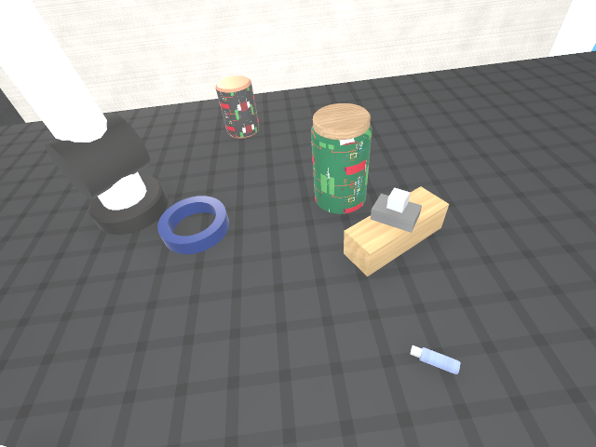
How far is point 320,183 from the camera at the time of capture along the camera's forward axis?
491 millimetres

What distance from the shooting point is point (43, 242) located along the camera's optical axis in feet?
1.755

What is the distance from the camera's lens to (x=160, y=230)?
0.497 m

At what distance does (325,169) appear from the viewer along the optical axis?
465 millimetres

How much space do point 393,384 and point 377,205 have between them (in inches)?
8.45

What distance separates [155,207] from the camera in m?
0.536

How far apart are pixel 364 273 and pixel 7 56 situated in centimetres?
50.5

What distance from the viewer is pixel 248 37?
3.073ft

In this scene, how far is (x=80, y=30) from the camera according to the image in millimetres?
882

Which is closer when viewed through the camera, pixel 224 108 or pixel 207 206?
pixel 207 206

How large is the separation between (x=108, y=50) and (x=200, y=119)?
404 mm

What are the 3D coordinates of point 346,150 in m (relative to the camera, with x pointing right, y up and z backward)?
(0.065, 0.098, -0.432)

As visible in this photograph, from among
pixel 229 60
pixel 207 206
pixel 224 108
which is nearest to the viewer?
pixel 207 206

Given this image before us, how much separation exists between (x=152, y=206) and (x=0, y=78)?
2.795ft

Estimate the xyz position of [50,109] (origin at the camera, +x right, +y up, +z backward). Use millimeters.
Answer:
(-316, 146, -414)

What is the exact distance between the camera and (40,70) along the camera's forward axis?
1.286 ft

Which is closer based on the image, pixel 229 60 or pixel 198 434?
pixel 198 434

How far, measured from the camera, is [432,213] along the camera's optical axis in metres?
0.441

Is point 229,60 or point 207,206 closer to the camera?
point 207,206

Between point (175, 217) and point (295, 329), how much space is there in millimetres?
278

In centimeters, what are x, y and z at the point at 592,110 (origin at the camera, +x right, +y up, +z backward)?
(61.7, 23.7, -67.9)

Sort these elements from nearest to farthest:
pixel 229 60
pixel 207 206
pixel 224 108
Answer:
pixel 207 206 → pixel 224 108 → pixel 229 60

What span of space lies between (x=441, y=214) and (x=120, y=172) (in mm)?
471
